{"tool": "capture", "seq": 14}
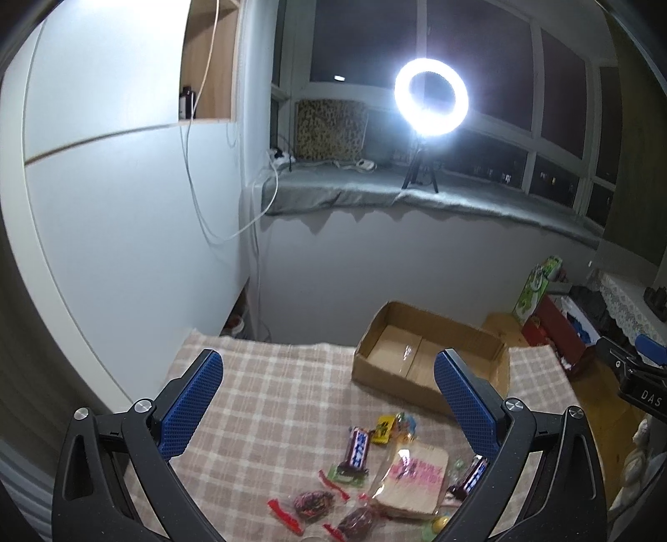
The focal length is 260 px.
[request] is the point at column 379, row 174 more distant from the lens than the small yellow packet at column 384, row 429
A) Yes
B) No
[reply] A
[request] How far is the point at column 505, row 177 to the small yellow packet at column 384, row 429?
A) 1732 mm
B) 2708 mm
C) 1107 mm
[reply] A
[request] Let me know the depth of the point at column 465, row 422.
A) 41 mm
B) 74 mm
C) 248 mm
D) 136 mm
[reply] B
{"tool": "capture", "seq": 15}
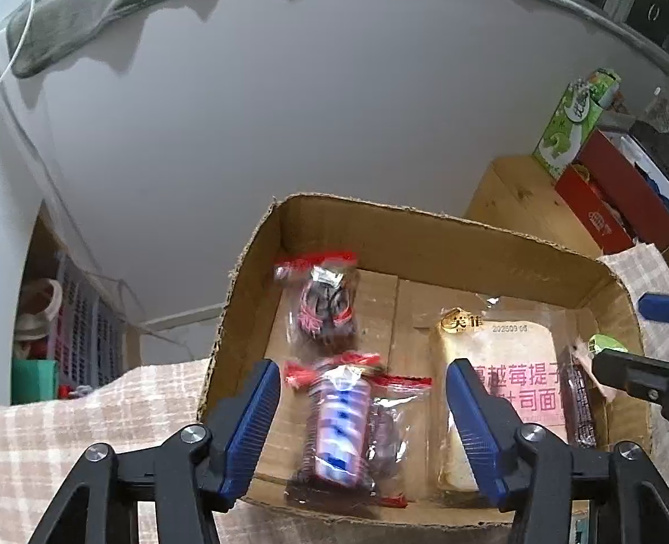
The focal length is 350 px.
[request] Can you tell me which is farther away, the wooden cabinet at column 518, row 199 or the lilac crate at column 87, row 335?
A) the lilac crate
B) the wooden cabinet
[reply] B
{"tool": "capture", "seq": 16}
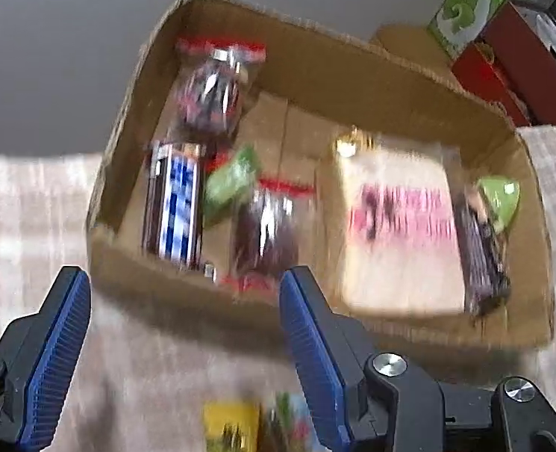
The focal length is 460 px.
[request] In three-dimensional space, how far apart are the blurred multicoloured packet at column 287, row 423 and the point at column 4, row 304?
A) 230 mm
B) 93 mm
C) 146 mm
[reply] C
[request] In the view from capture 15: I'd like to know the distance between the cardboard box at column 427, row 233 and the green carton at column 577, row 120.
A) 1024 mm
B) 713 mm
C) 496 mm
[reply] B
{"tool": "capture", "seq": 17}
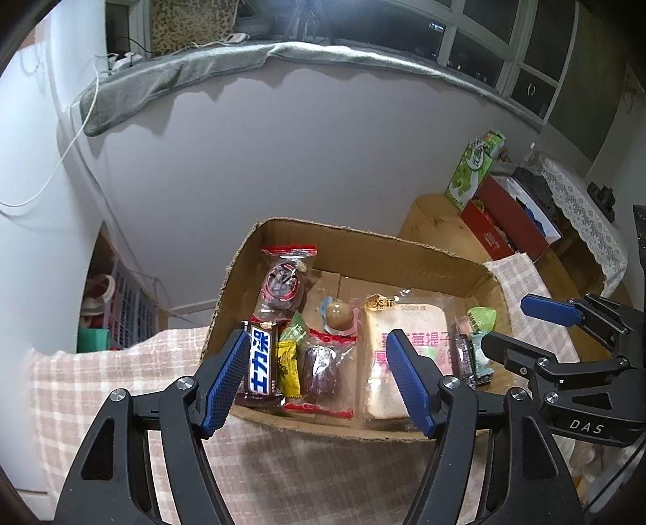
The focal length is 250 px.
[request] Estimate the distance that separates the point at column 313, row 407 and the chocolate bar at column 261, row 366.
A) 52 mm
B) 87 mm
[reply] A
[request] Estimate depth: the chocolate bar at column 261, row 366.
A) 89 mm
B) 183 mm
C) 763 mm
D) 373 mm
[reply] B
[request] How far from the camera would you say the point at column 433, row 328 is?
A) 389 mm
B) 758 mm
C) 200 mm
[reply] C
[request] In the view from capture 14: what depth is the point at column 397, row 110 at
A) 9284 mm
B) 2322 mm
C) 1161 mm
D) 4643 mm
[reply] C
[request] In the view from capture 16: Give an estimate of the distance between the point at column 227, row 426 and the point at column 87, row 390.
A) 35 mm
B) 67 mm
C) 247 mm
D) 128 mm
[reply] B
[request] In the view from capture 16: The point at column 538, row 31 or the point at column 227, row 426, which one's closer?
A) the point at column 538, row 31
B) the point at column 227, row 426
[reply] B
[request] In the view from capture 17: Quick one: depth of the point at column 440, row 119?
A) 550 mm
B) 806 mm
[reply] A
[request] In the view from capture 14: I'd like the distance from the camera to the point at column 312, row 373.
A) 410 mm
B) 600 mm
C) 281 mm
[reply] A
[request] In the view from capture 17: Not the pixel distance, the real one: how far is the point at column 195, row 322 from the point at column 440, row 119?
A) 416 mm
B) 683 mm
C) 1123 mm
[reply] C
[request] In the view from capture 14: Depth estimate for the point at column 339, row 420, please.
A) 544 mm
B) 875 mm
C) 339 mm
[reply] C
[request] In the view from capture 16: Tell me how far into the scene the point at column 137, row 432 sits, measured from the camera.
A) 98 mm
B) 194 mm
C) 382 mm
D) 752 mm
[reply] B
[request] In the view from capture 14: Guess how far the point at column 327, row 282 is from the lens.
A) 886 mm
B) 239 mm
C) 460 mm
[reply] A
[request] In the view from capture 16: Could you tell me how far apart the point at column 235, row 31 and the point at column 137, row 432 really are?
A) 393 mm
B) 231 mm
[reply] B
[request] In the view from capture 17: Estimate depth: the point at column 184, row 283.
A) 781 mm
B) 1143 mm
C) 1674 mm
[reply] A
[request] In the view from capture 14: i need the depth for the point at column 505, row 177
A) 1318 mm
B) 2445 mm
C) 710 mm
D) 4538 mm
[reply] A
